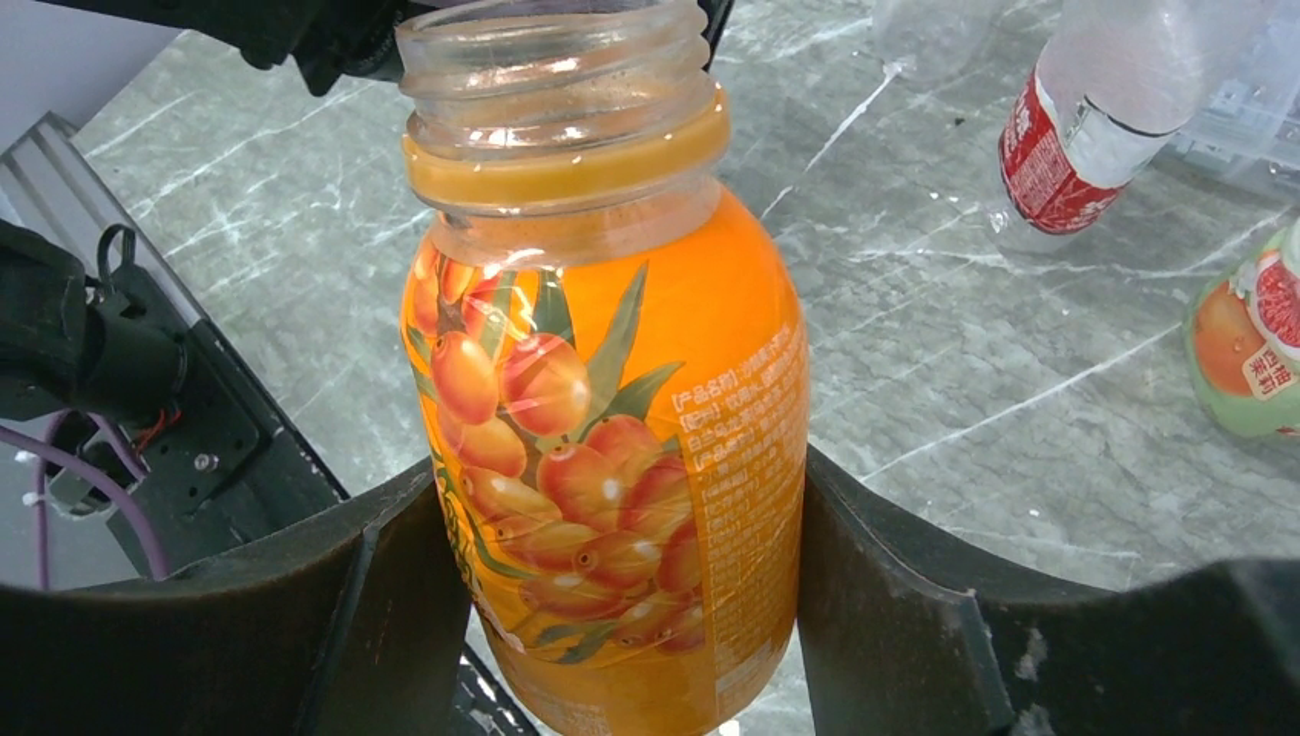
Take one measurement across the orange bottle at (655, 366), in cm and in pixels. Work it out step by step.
Real size ≈ 5.1 cm
Edges: (415, 369), (806, 365)
Size in pixels = sqrt((806 - 415)^2 + (369 - 365)^2) = 391 px
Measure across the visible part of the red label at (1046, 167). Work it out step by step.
Real size ≈ 6.1 cm
Edges: (1011, 119), (1089, 224)
Size in pixels = sqrt((1089 - 1011)^2 + (224 - 119)^2) = 131 px
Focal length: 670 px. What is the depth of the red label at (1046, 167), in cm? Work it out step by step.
Distance = focal length * real size / size in pixels = 670 * 6.1 / 131 = 31.2 cm
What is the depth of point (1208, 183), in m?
0.350
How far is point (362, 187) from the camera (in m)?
0.469
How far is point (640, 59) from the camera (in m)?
0.075
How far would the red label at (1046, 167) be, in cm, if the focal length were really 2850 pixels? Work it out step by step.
Distance = focal length * real size / size in pixels = 2850 * 6.1 / 131 = 132.7 cm
